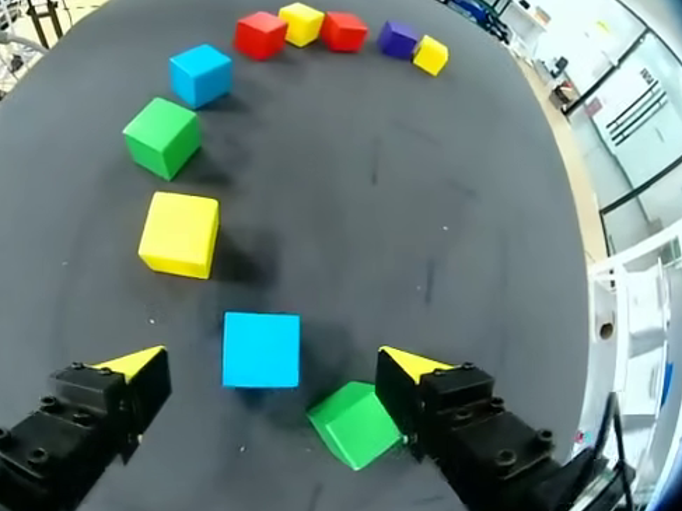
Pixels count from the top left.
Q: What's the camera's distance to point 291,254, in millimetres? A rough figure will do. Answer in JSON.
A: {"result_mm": 156}
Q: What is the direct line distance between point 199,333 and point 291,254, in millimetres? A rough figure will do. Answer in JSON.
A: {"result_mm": 63}
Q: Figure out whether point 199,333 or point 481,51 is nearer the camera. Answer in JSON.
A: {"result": "point 199,333"}
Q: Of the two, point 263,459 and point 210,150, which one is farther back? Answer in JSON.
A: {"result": "point 210,150"}
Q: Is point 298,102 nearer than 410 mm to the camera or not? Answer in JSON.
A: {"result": true}
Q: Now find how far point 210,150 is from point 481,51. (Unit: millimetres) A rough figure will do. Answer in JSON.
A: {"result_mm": 504}
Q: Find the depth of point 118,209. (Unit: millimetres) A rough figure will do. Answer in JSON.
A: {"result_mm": 126}
